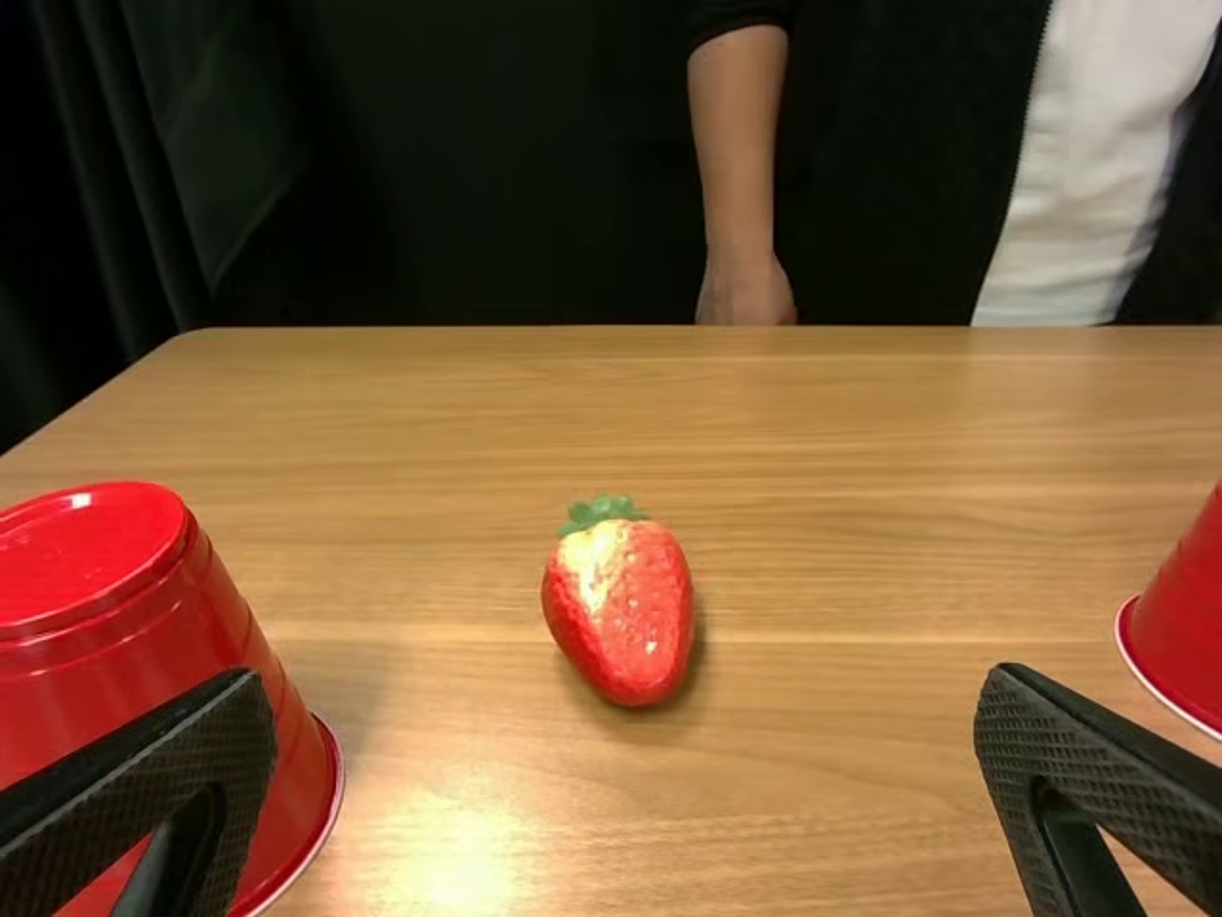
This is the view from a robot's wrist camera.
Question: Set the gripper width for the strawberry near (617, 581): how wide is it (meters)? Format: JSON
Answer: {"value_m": 0.057}

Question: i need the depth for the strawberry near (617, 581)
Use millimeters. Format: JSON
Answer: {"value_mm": 280}

